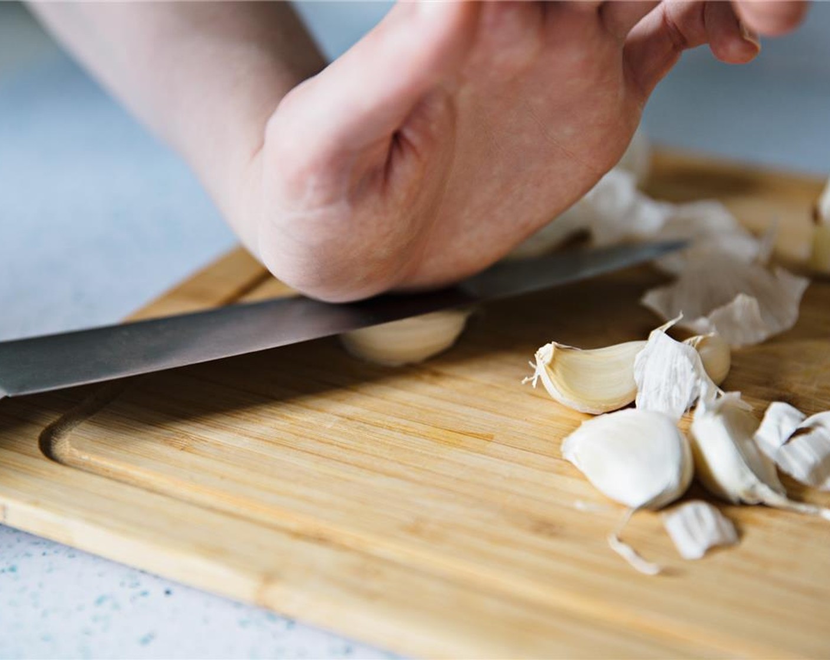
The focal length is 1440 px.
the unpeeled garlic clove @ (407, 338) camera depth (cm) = 36
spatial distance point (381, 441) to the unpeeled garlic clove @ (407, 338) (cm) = 4
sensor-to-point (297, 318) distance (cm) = 36
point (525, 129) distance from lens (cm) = 33
